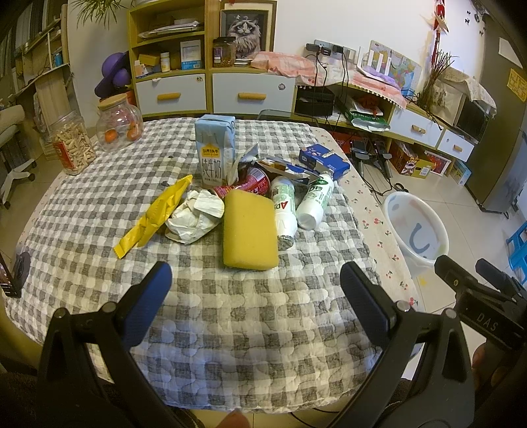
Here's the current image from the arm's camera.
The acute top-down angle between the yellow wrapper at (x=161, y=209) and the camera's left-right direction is 54°.
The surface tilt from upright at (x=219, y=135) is 6°.
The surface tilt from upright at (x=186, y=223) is 31°.
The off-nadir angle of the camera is 43°.
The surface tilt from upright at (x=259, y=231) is 57°.
